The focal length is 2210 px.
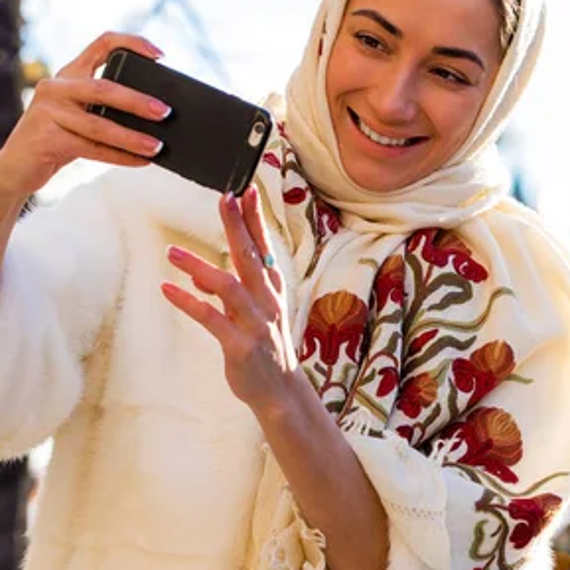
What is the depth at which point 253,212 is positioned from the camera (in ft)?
7.56

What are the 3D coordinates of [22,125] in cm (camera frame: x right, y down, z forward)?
(-27, -17, 232)

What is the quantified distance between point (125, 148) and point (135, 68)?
0.30 feet

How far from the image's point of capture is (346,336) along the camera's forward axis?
8.38ft

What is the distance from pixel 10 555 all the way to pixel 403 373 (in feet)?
8.81

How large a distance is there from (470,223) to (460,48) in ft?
0.76

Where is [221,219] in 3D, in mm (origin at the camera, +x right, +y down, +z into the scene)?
(-67, -69, 2338)

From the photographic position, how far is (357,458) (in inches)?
94.3

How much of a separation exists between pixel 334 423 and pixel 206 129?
1.12 feet

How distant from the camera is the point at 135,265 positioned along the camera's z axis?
2.57 m

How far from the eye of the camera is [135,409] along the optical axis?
2.51 m

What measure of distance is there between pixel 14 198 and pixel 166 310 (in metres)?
0.29

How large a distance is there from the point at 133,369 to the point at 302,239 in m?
0.27

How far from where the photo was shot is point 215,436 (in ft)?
8.16

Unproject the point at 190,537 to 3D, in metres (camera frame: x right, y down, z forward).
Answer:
(-0.11, 0.28, 2.46)

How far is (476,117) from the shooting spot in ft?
8.60

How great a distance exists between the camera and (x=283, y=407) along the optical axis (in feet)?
7.44

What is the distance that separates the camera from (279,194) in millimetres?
2630
